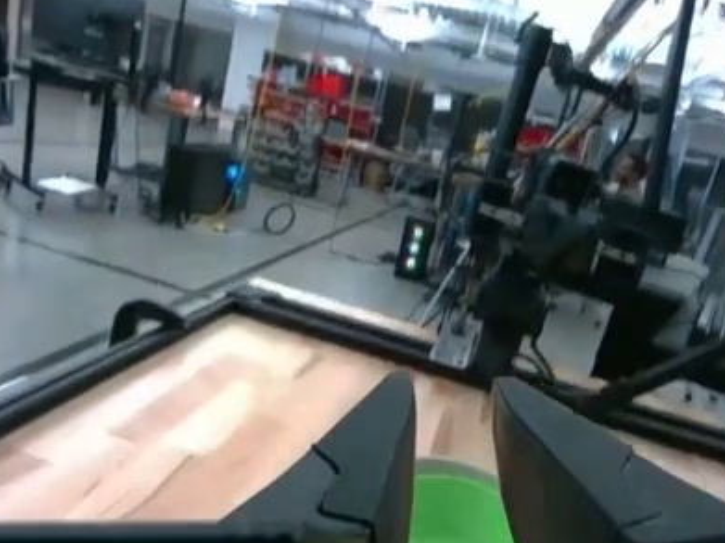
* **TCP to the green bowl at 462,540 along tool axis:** 10.3 inches
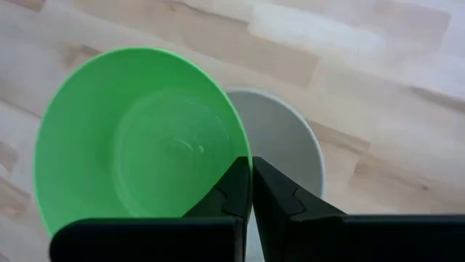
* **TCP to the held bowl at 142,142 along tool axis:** 1.6 inches
